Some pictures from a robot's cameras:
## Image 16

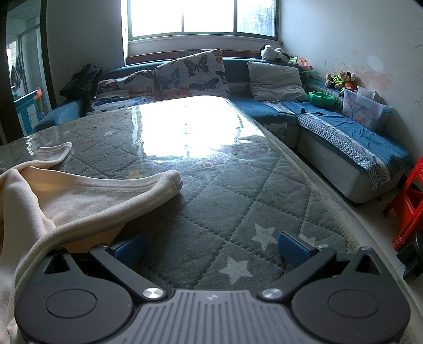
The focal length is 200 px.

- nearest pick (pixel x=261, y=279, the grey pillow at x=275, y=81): pixel x=261, y=279
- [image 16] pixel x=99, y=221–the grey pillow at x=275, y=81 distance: 204.7 cm
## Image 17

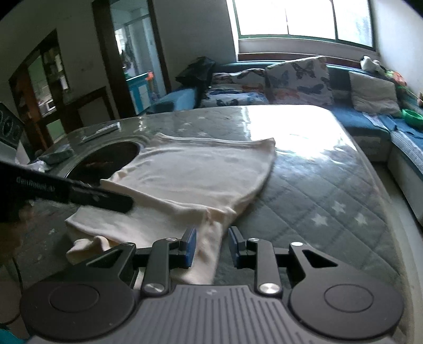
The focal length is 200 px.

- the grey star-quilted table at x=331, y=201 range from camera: 24.4 cm
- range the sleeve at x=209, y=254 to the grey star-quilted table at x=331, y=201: 18.3 cm
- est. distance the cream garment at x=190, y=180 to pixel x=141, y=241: 13.3 cm
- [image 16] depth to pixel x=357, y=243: 13.5 cm
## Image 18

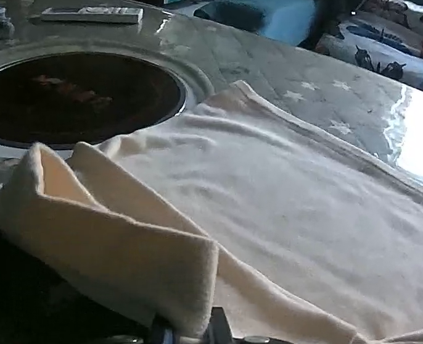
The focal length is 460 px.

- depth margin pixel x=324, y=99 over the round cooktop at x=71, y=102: 6.6 cm
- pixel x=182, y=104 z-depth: 45.3 cm
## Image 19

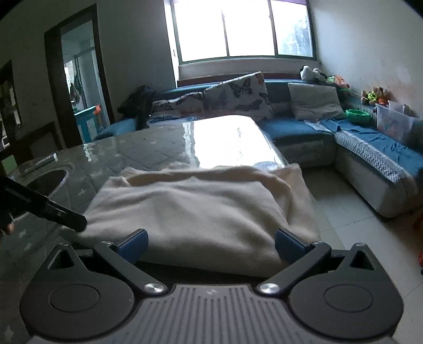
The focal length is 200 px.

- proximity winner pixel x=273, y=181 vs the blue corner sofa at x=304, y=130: pixel x=273, y=181
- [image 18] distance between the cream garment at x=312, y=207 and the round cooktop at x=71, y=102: 25.7 cm
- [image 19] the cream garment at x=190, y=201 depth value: 21.9 cm
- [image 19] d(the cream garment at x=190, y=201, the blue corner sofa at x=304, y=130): 147.6 cm
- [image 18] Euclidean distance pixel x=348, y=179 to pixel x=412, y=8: 154.1 cm
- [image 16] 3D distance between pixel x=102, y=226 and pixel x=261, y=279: 11.3 cm
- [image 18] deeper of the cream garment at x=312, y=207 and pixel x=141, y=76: pixel x=141, y=76
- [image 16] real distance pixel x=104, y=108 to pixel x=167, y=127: 128.1 cm
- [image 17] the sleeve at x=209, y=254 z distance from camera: 20.2 cm
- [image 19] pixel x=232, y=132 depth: 47.6 cm
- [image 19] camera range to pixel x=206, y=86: 177.7 cm
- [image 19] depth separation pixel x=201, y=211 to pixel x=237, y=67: 206.3 cm
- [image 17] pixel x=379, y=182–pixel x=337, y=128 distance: 20.9 cm
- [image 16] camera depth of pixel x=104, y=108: 132.6 cm
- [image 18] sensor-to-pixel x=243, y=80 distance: 47.9 cm
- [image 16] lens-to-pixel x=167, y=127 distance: 35.0 cm
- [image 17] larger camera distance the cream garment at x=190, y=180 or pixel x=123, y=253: the cream garment at x=190, y=180
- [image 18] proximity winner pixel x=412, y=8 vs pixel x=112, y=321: pixel x=112, y=321
